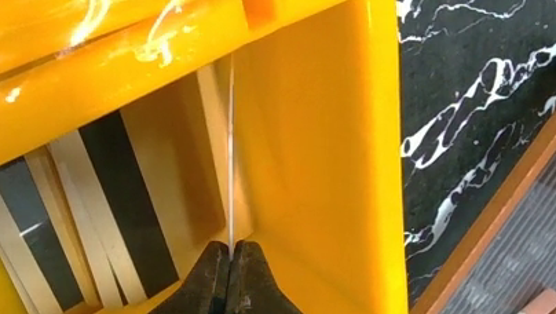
Q: how far between pixel (x=143, y=7) and pixel (x=163, y=97)
(in centimetres)
A: 8.3 centimetres
Q: Give me the range from the camera to pixel (x=487, y=121). (in centimetres)
A: 31.7 centimetres
Q: Say which is more distant from the camera: pixel (x=143, y=7) or pixel (x=244, y=54).
A: pixel (x=244, y=54)
Q: Is pixel (x=552, y=186) farther from the camera than pixel (x=163, y=97), or is it the other way around?
A: pixel (x=552, y=186)
Q: How far apart are pixel (x=536, y=84) and pixel (x=498, y=30) in real space, point to point in centimetres?
A: 5.8 centimetres
Q: Give me the depth of pixel (x=498, y=30). (in centimetres)
A: 29.2 centimetres
Q: What is the depth value of pixel (x=536, y=84) in centimetres?
A: 33.3 centimetres
